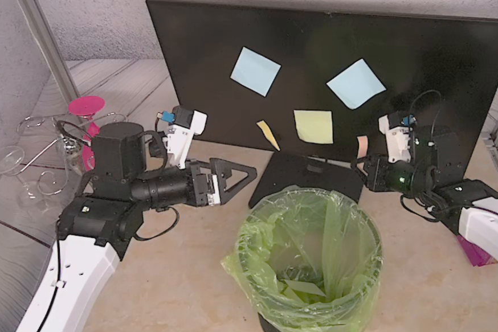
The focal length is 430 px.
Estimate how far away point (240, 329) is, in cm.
88.8
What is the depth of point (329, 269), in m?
0.834
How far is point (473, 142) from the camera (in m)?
0.800
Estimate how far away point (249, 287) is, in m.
0.656
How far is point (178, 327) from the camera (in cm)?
88.3
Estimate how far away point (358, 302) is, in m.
0.635
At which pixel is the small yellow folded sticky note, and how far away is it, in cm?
(264, 128), 92.1 cm
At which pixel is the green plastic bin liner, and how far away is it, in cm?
(309, 260), 87.5 cm
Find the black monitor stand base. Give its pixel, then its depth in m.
(286, 170), 1.141 m
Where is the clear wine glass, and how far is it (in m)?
(49, 182), 0.779 m
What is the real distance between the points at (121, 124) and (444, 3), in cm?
77.5
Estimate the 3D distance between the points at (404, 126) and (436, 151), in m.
0.118
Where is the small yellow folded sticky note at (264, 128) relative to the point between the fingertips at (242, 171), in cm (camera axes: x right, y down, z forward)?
3.1, -9.1, 23.3
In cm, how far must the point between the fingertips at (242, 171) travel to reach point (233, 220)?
9.6
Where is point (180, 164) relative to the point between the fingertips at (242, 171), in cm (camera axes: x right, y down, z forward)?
-8.3, -1.0, -7.2
